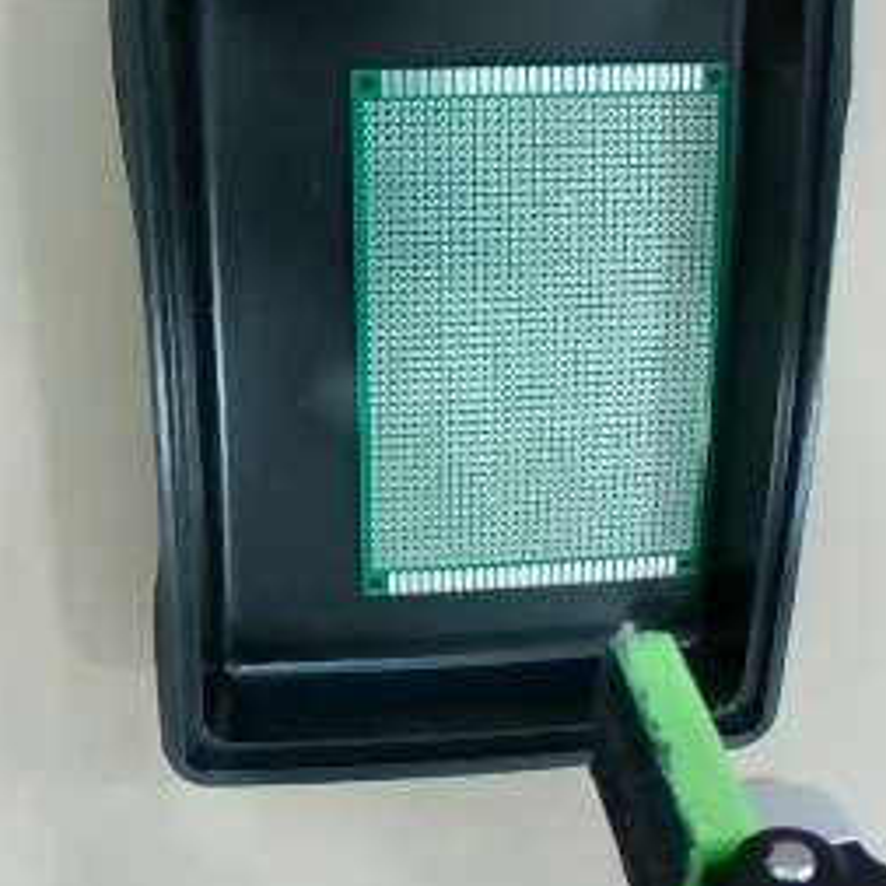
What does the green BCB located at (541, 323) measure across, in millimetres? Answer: 79 millimetres.
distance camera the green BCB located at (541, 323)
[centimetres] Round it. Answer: 26 centimetres.
